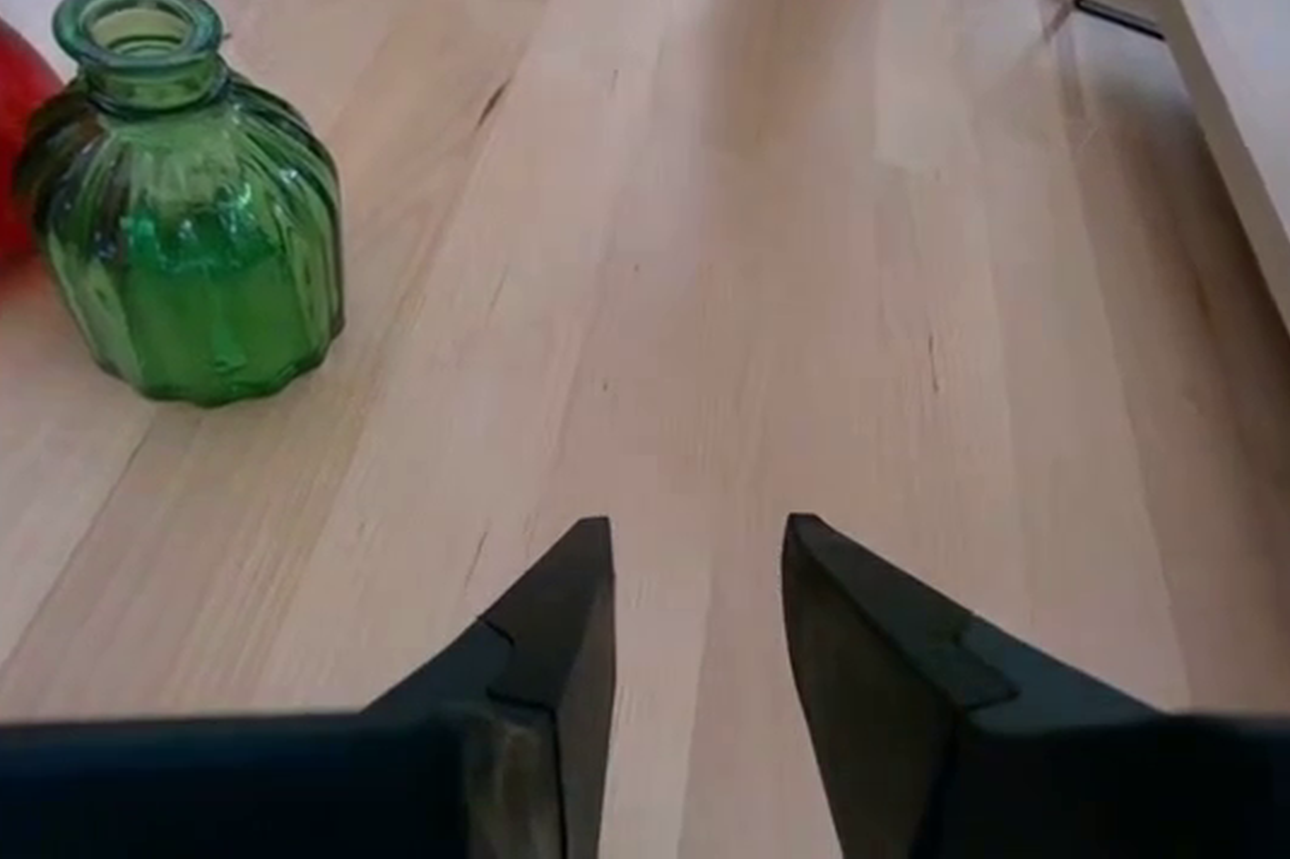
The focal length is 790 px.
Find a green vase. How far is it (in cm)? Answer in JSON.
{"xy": [176, 186], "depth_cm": 15.4}
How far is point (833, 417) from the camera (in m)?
0.235
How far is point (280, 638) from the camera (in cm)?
16.7
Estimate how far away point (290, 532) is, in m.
0.179
